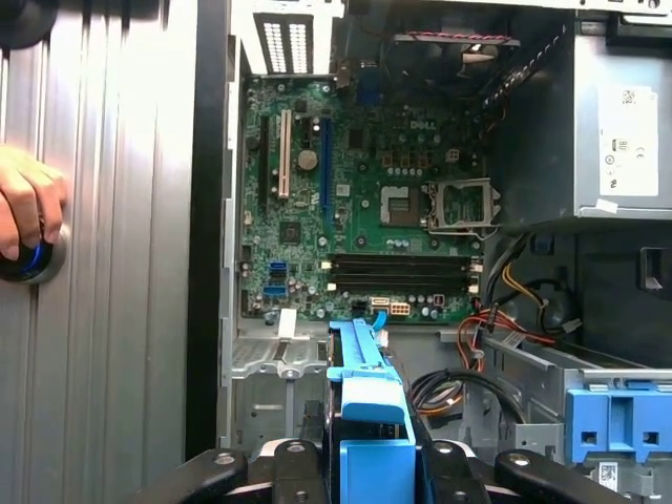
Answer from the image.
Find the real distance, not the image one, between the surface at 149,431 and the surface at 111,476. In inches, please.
roughly 2.4 inches
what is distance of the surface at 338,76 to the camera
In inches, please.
roughly 15.9 inches
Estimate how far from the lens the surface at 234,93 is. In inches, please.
roughly 10.6 inches
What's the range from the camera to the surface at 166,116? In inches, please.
roughly 17.1 inches
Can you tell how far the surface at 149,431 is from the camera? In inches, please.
roughly 16.9 inches
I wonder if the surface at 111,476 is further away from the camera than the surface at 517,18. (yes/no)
yes
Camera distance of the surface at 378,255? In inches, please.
roughly 16.4 inches
